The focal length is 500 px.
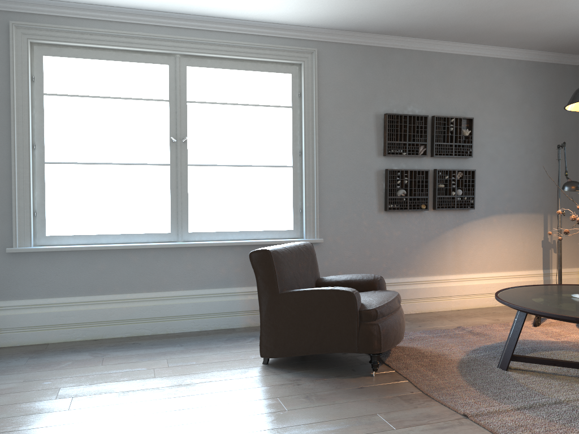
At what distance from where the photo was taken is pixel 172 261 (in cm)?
436

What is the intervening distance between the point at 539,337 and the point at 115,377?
126 inches

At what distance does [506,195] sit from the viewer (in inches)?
213

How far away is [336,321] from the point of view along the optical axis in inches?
125

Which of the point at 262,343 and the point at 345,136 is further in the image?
the point at 345,136

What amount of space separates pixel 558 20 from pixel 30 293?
5.13 meters

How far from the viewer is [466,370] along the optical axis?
322 centimetres

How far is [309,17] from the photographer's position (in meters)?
4.39

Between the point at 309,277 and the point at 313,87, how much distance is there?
6.25ft

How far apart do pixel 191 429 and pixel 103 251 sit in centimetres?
220

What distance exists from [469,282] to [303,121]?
7.94ft

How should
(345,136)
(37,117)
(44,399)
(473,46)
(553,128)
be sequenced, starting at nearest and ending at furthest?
(44,399) → (37,117) → (345,136) → (473,46) → (553,128)

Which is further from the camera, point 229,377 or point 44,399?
point 229,377

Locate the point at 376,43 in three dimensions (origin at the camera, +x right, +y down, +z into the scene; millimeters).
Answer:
(849, -1664, 4906)

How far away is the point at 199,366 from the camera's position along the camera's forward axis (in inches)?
133

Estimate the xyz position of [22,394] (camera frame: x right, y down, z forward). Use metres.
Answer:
(-1.55, 1.05, 2.91)

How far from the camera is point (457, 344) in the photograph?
12.3 ft

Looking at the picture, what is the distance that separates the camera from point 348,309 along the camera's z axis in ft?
10.3

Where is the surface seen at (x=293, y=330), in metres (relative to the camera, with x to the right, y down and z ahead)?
(0.02, 0.76, 3.29)

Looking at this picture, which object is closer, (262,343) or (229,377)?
(229,377)

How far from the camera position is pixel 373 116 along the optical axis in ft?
16.1

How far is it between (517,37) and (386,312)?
3.38 metres

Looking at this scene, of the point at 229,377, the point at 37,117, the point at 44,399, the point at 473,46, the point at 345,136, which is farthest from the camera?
the point at 473,46
